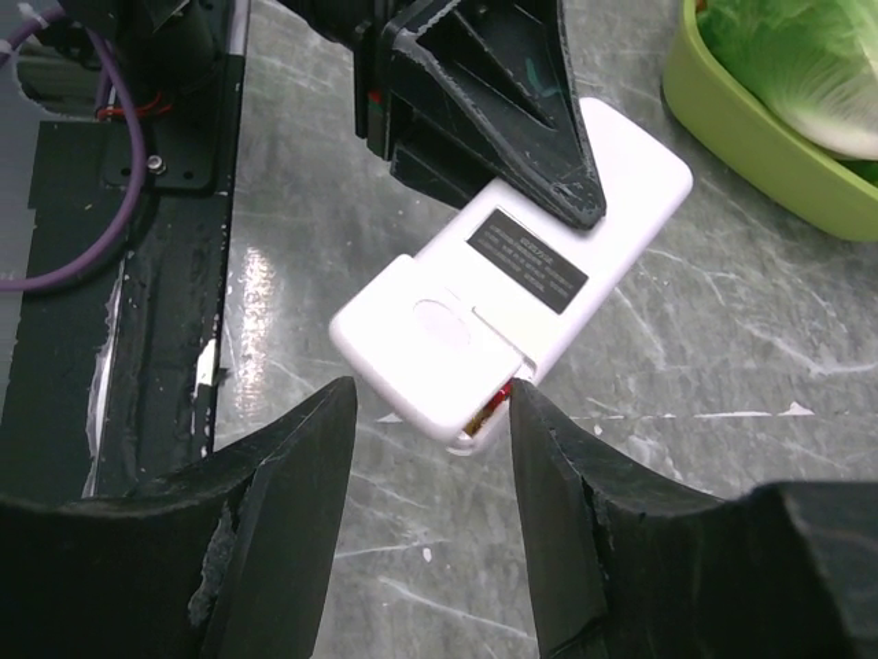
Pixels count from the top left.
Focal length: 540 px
(1) Give the distance from the end effector fingertips to the white rectangular plastic remote control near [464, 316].
Solution: 2.6 cm
